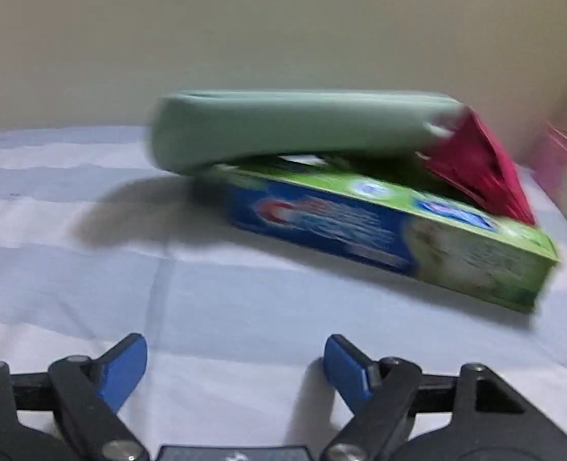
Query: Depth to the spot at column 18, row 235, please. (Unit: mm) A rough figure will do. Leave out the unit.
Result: 222
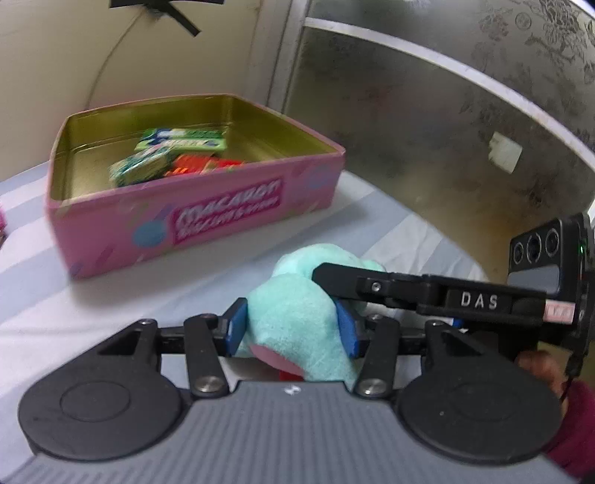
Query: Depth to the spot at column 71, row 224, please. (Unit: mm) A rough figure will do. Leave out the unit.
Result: 145
